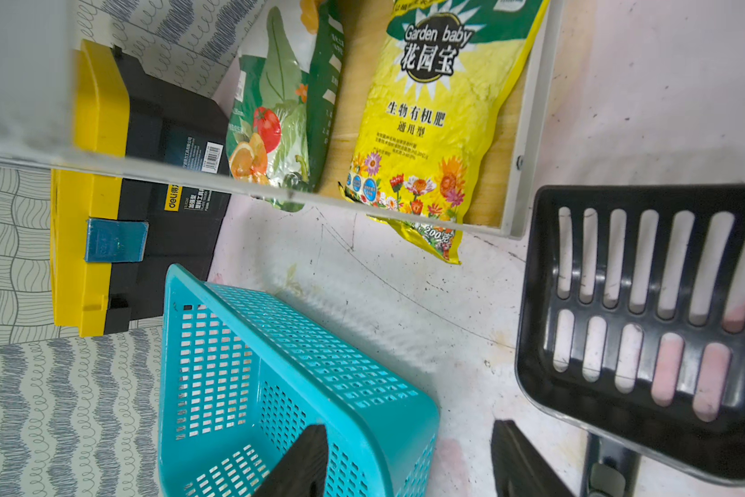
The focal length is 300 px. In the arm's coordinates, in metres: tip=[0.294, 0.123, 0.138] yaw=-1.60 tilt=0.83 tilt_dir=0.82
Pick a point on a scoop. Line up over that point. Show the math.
Scoop: at (658, 305)
Where the gripper would land: (520, 368)
Gap right in the image ≈ 0.062 m
Gap up in the image ≈ 0.035 m
Image right, in the arm's axes = (cos(yaw), sin(yaw)) = (cos(-1.60), sin(-1.60)) = (-0.029, -1.000)
Image up, in the arm's axes = (-sin(yaw), cos(yaw)) = (1.000, -0.029)
Move = gap right × image right + gap up × image up = 0.062 × (-0.029, -1.000) + 0.035 × (1.000, -0.029) = (0.033, -0.063) m
Goal = tip + move = (0.294, 0.123) + (0.033, -0.063) = (0.327, 0.060) m
Length of the move = √(0.033² + (-0.063)²) = 0.071 m
Lined up already (within 0.02 m)? 0.071 ≥ 0.02, so no
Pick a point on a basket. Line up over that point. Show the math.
Basket: at (305, 338)
Where the gripper would land: (520, 368)
Gap right in the image ≈ -0.182 m
Gap up in the image ≈ -0.001 m
Image right, in the arm's axes = (cos(yaw), sin(yaw)) = (cos(-1.60), sin(-1.60)) = (-0.029, -1.000)
Image up, in the arm's axes = (-sin(yaw), cos(yaw)) = (1.000, -0.029)
Move = gap right × image right + gap up × image up = -0.182 × (-0.029, -1.000) + (-0.001) × (1.000, -0.029) = (0.004, 0.182) m
Goal = tip + move = (0.294, 0.123) + (0.004, 0.182) = (0.298, 0.305) m
Length of the move = √(0.004² + 0.182²) = 0.182 m
Lined up already (within 0.02 m)? 0.182 ≥ 0.02, so no
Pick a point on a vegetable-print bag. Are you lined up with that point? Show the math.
Vegetable-print bag: at (277, 117)
Where the gripper would land: (520, 368)
Gap right in the image ≈ -0.152 m
Gap up in the image ≈ 0.159 m
Image right, in the arm's axes = (cos(yaw), sin(yaw)) = (cos(-1.60), sin(-1.60)) = (-0.029, -1.000)
Image up, in the arm's axes = (-sin(yaw), cos(yaw)) = (1.000, -0.029)
Move = gap right × image right + gap up × image up = -0.152 × (-0.029, -1.000) + 0.159 × (1.000, -0.029) = (0.163, 0.147) m
Goal = tip + move = (0.294, 0.123) + (0.163, 0.147) = (0.457, 0.270) m
Length of the move = √(0.163² + 0.147²) = 0.219 m
Lined up (within 0.02 m)? 0.219 ≥ 0.02, so no
